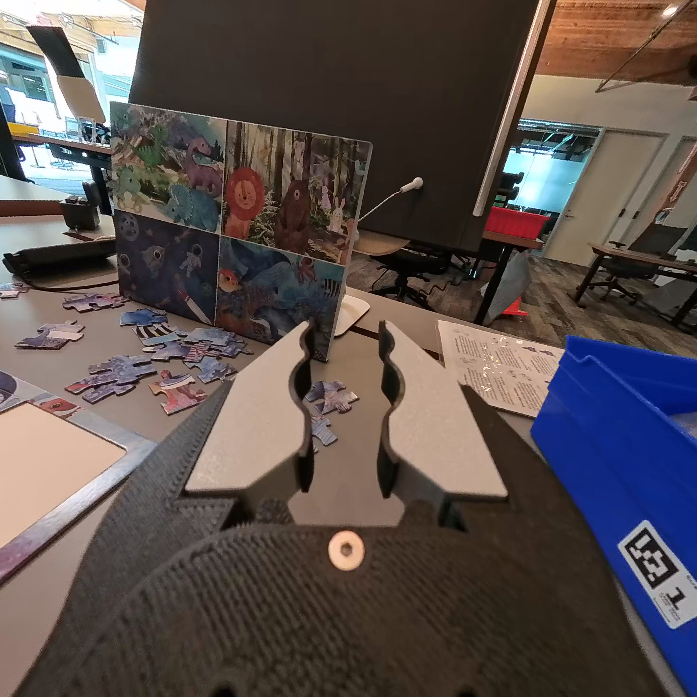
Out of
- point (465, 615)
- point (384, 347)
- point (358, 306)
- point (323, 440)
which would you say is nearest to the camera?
point (465, 615)

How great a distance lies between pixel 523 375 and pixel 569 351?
15.4cm

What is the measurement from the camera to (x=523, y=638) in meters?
0.041

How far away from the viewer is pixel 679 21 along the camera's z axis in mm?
3669

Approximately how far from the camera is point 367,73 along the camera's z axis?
0.301 metres

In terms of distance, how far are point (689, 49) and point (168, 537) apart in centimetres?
734.9

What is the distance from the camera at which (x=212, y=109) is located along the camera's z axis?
343 millimetres

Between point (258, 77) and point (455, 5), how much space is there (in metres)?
0.210

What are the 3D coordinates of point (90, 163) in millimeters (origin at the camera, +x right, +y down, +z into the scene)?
(-1941, -1392, 2201)

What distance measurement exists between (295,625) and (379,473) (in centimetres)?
4.2

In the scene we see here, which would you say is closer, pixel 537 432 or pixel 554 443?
pixel 554 443

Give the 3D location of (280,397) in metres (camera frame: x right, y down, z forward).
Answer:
(-0.020, 0.015, 0.087)

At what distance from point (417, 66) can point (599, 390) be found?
1.113ft

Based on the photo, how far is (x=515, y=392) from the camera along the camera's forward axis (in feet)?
1.136

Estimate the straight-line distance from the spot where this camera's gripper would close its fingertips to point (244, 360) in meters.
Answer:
0.204

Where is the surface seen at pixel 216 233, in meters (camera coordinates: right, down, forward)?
(-0.148, -0.130, 0.329)

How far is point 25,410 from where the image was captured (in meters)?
0.219

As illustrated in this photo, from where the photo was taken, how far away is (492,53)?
0.279m

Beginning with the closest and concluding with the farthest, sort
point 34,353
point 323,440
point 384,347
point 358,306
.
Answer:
point 384,347, point 323,440, point 34,353, point 358,306

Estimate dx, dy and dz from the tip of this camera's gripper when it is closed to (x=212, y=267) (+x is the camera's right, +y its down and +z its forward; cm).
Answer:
(-15.9, -8.1, 19.0)

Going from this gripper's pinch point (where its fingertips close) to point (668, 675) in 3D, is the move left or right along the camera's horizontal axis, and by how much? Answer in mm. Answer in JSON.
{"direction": "right", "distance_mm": 161}

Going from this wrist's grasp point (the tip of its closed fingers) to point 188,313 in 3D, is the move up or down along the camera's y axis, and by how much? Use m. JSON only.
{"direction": "up", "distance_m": 0.030}

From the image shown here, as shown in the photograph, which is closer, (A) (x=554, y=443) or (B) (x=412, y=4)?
(A) (x=554, y=443)

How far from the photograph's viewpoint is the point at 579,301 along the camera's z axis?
11.930 ft

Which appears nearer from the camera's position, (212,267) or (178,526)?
(178,526)

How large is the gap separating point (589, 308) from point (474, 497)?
4.458 metres

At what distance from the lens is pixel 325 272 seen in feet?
1.008
